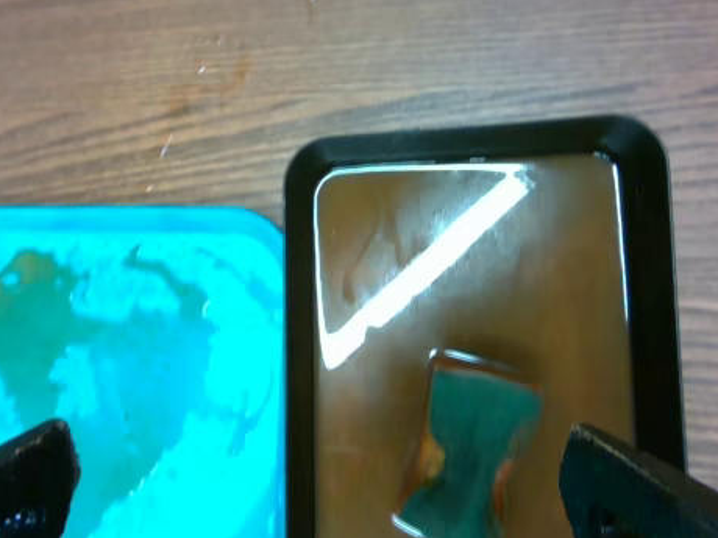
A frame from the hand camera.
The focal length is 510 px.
the depth at the greenish sponge near (476, 437) (cm)? No need to be exact. 26
How far is the spot at pixel (589, 264) from where the picture was taken (cm)? No need to be exact. 28
How far are the spot at pixel (386, 301) and the greenish sponge near (476, 437) from each other (cm)? No need to be exact. 9
Compute the norm of the vector from the spot at pixel (208, 403) to the spot at pixel (206, 328). I need it in cm. No need to be exact. 5
How far away from the viewer does the spot at pixel (208, 403) sit (cm)? No need to be exact. 31
How far away does the spot at pixel (501, 368) sit from the point where this was shot (cm)? No need to be exact. 29
Estimate the camera's range to the spot at pixel (483, 307). I need it in cm. No need to be exact. 29
Give the depth of the spot at pixel (386, 301) relative to the camera. I need it in cm. No need to be exact. 30
